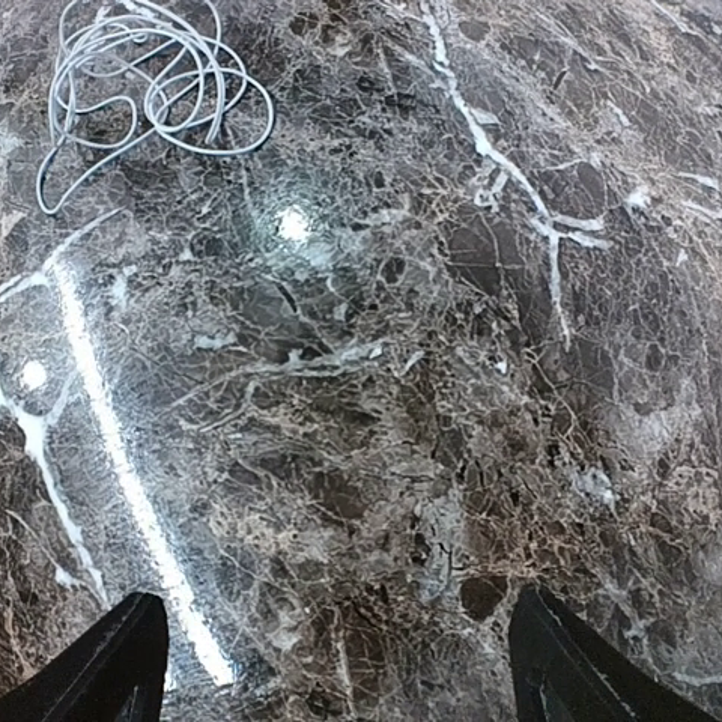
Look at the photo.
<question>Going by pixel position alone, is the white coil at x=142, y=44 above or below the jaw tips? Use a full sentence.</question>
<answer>The white coil at x=142, y=44 appears above the jaw tips in the photo.</answer>
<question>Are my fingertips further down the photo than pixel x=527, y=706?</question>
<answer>No.</answer>
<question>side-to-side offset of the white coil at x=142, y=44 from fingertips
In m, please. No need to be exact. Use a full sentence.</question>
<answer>Taken left-right from the claw, the white coil at x=142, y=44 is located 0.10 m to the left.</answer>
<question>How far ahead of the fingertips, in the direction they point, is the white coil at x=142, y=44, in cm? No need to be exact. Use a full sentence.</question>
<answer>The forward distance from the fingertips along the gripper's pointing direction to the white coil at x=142, y=44 is 21 cm.</answer>
